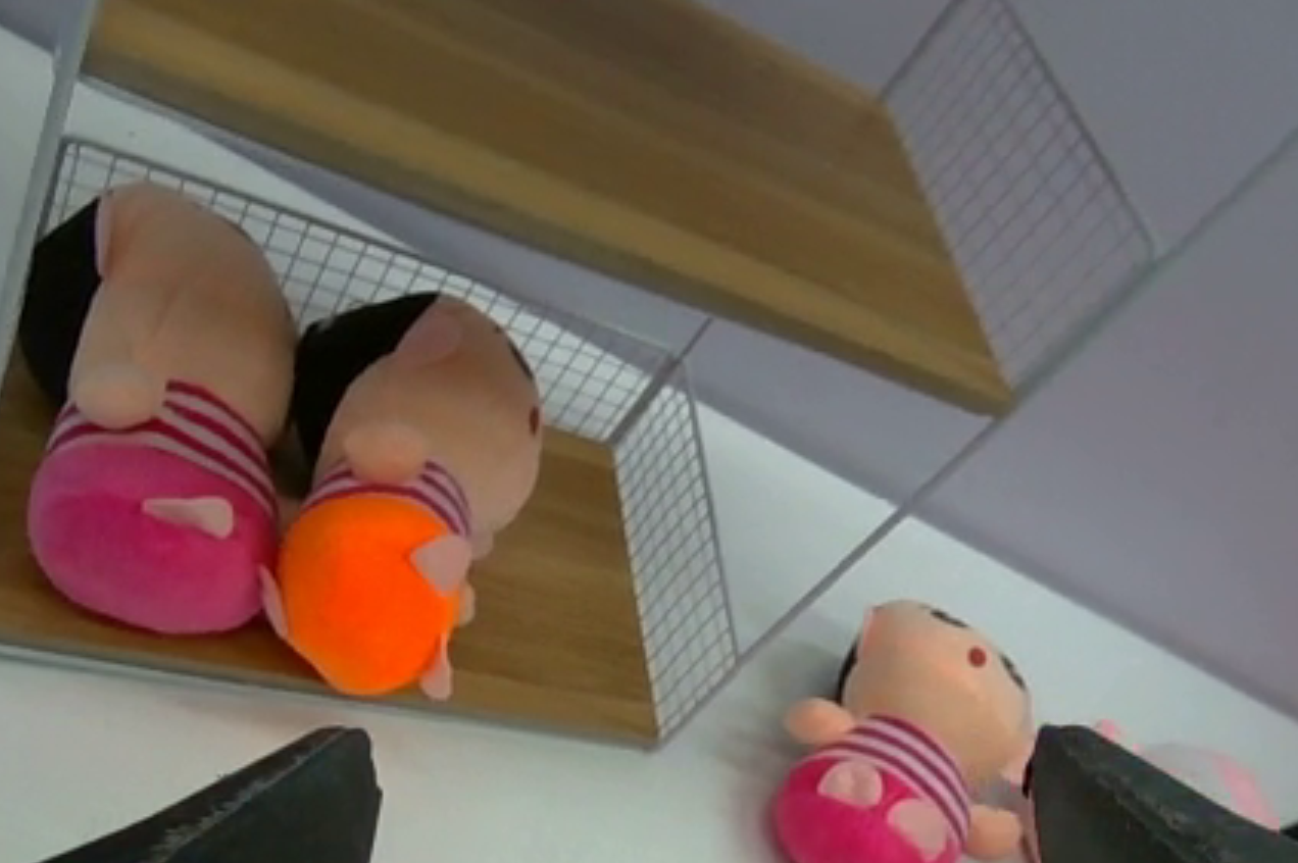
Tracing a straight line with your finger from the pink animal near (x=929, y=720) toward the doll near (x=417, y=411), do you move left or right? Left
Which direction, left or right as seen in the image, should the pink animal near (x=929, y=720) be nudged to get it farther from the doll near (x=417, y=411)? Right
